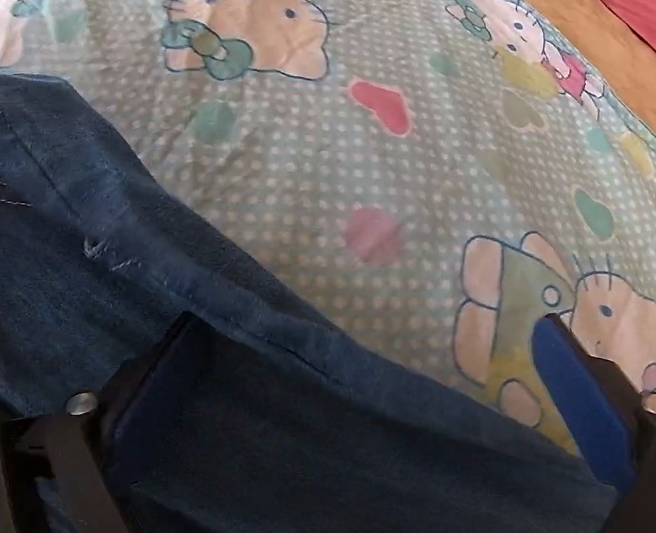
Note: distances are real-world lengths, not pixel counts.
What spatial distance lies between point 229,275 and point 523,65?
202mm

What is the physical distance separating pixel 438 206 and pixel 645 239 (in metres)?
0.12

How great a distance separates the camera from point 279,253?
135 mm

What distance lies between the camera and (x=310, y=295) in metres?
0.13

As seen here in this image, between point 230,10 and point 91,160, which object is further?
point 230,10

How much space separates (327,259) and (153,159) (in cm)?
7.4

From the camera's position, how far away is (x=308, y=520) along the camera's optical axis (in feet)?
0.34

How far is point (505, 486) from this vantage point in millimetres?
114

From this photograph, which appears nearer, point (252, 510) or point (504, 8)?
point (252, 510)

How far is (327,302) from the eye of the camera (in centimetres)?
13.3

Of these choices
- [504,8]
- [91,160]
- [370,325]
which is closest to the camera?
[91,160]

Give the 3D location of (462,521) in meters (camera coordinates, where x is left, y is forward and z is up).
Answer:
(-0.040, 0.109, -0.084)

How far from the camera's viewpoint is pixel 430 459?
0.12 m

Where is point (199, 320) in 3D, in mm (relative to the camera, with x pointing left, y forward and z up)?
(35, 108, -15)

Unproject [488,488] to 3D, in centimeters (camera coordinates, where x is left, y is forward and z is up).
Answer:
(-5.0, 11.4, -7.6)

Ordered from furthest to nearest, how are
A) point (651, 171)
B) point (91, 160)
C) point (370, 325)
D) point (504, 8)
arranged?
point (504, 8), point (651, 171), point (370, 325), point (91, 160)

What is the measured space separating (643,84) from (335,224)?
294mm

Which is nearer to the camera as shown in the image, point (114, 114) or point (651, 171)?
point (114, 114)

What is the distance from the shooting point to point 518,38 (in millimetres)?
206

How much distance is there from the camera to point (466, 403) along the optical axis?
0.381 ft

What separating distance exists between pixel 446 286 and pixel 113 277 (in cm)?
11.1

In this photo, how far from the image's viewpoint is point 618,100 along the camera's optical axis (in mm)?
198

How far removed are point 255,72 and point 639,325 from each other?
0.677 feet
